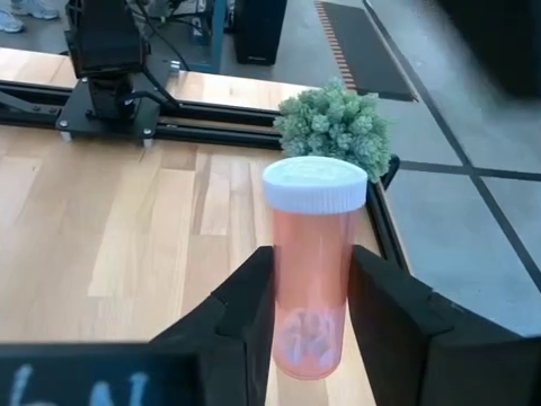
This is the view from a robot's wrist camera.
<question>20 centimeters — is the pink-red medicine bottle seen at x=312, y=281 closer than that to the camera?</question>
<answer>Yes.</answer>
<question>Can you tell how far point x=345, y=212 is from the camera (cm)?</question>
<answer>About 8.8 centimeters.</answer>
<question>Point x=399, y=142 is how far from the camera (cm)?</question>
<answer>About 205.4 centimeters.</answer>
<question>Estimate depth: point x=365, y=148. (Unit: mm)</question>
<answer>About 420 millimeters.</answer>
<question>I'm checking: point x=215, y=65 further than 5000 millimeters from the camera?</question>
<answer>No.</answer>
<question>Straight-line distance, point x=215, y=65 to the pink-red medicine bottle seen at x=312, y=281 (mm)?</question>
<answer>About 2003 millimeters.</answer>
